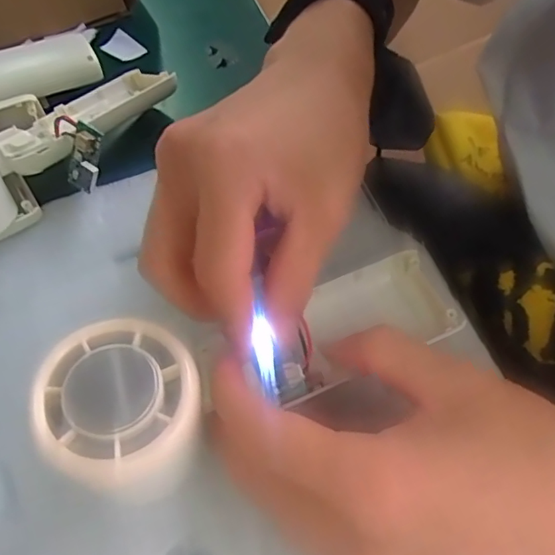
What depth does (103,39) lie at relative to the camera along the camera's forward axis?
14.65 inches

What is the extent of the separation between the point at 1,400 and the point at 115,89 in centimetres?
19.1

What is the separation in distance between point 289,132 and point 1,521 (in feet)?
0.618

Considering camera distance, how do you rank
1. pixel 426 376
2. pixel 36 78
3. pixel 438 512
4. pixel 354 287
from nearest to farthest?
1. pixel 438 512
2. pixel 426 376
3. pixel 354 287
4. pixel 36 78

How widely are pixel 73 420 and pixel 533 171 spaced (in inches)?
10.12

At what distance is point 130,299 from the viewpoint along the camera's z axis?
10.44 inches

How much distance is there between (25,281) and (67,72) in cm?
14.4

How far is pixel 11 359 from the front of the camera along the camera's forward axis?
0.825ft

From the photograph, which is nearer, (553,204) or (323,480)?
(323,480)

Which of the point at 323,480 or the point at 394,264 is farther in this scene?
the point at 394,264

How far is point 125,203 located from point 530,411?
217 millimetres

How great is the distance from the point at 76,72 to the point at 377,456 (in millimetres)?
295

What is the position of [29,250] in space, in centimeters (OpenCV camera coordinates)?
(-12.7, -1.4, 27.5)

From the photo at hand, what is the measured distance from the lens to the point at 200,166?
0.175 m

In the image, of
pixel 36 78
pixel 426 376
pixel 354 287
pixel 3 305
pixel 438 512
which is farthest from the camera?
pixel 36 78

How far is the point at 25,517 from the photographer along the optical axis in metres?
0.215

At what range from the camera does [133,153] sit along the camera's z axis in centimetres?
33.1

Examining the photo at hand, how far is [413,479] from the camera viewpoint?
153mm

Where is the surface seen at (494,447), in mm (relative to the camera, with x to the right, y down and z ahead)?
(62, 49, 155)

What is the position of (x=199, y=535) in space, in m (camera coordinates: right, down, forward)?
(-0.030, 0.100, 0.208)

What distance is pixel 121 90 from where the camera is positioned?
1.072ft

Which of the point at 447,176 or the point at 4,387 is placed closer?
the point at 4,387

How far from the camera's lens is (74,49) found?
34.2 centimetres
